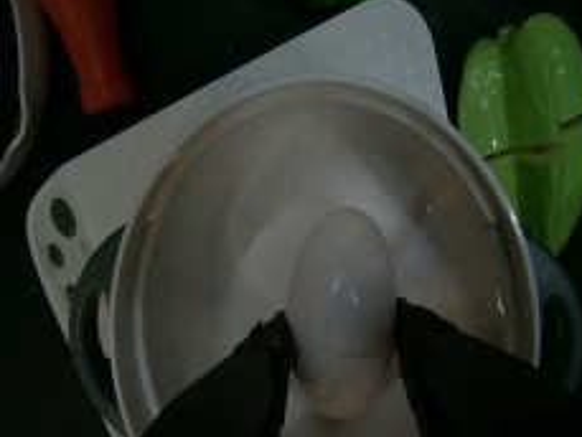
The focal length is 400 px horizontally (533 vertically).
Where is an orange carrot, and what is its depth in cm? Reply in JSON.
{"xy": [77, 31], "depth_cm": 14.4}
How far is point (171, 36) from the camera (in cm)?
16.8
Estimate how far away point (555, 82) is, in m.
0.139
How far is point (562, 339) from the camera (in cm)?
11.8
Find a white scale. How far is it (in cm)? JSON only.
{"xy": [407, 41], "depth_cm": 14.3}
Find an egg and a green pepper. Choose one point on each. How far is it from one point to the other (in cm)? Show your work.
Egg: at (344, 311), depth: about 12.2 cm
Green pepper: at (534, 107), depth: about 13.9 cm
Offset across the image: about 8.5 cm
Depth offset = 13.9 - 12.2 = 1.7 cm
Distance = sqrt(offset across the image^2 + depth offset^2) = sqrt(8.5^2 + 1.7^2) = 8.7 cm
